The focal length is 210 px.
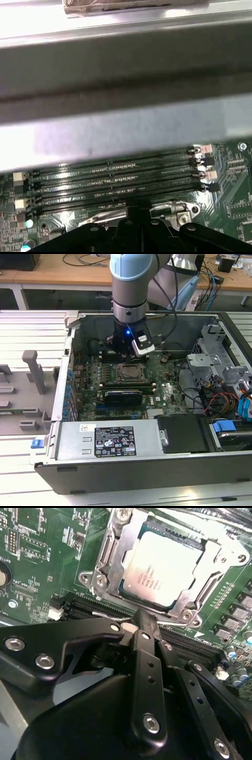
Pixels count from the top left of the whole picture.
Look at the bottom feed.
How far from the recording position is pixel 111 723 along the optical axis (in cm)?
6.6

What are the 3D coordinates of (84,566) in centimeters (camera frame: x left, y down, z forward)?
(3.0, -4.9, 15.2)

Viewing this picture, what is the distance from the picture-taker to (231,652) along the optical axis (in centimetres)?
17.4

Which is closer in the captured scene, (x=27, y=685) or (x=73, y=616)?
(x=27, y=685)

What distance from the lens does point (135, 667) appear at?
8.6 cm

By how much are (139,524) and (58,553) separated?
2.43 inches

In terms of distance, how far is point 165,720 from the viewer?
66 mm

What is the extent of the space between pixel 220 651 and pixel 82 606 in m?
0.125

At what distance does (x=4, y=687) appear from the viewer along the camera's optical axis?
66 mm

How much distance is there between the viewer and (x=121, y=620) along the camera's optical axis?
17.0 cm

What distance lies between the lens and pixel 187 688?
0.087 metres

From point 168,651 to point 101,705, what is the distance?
0.192ft

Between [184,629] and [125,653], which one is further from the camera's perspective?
[184,629]

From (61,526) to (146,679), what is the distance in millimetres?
117

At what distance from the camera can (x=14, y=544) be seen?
0.148m

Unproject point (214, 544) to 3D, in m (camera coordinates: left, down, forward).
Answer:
(-0.055, -0.056, 0.128)

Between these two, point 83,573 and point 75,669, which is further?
point 83,573
